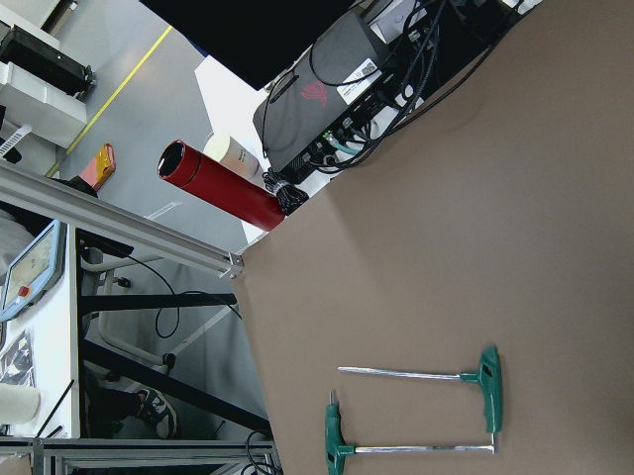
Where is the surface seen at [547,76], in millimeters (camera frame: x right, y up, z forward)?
(262, 187, 524)

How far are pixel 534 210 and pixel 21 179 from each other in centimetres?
55.0

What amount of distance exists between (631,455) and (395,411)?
216mm

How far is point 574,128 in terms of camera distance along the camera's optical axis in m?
0.487

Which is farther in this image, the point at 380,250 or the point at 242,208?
the point at 242,208

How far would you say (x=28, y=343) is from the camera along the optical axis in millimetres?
1256

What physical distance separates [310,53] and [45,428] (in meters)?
1.013

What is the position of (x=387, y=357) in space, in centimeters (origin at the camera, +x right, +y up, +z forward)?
(8.1, -13.5, 53.1)

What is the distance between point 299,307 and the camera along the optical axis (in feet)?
2.080

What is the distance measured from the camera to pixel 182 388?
1.341m

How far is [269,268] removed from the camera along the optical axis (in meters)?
0.694

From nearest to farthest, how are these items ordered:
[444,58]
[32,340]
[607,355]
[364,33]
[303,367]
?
[607,355] → [303,367] → [444,58] → [364,33] → [32,340]

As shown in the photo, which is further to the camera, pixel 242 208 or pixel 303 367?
pixel 242 208

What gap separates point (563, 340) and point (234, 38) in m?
0.535

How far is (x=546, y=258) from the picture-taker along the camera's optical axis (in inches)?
18.18

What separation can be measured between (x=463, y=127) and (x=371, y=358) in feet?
0.997

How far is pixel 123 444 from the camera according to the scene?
1.070 m

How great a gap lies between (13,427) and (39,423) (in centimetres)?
11.2

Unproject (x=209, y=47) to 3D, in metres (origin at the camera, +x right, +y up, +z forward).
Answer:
(-0.145, 0.259, 0.620)

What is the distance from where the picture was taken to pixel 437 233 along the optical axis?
54.5 cm

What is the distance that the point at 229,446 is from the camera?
129.9cm

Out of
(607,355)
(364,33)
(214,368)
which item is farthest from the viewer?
(214,368)

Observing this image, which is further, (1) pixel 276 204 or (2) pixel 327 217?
(1) pixel 276 204
